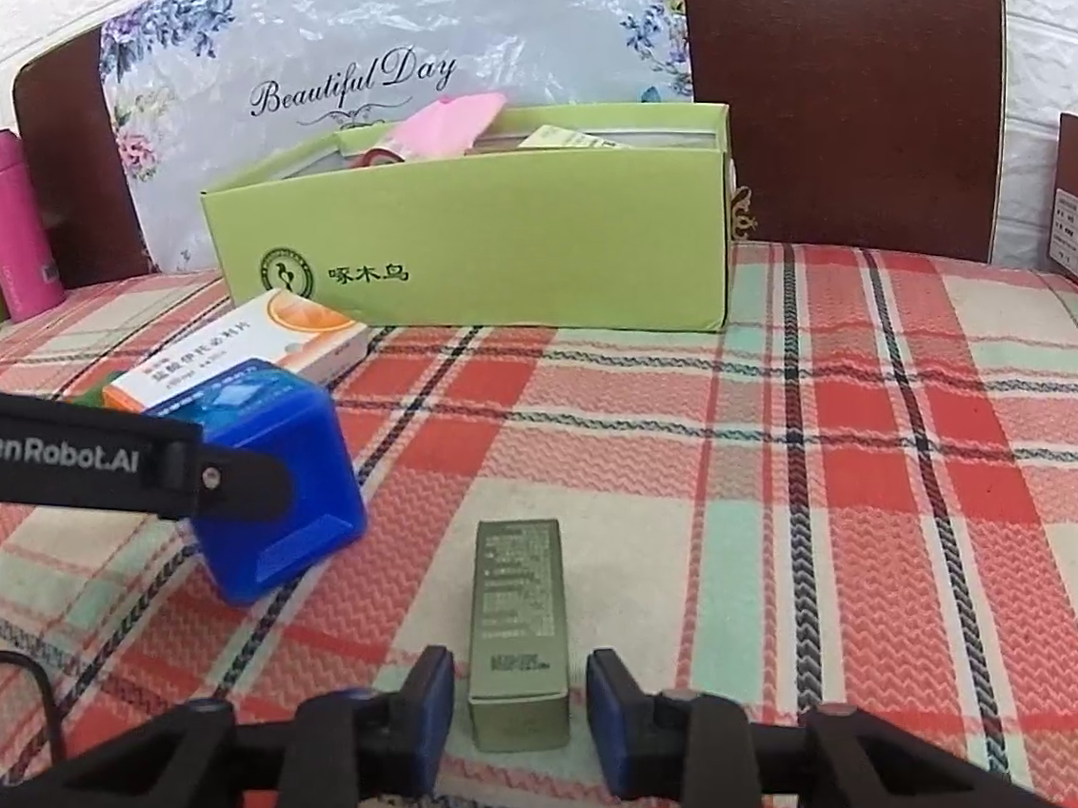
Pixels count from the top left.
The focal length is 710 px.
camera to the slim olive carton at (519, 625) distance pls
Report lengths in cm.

14.8 cm

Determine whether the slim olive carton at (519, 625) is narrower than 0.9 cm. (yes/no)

no

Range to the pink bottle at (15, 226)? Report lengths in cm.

52.3 cm

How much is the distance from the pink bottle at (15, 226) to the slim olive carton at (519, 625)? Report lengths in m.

0.676 m

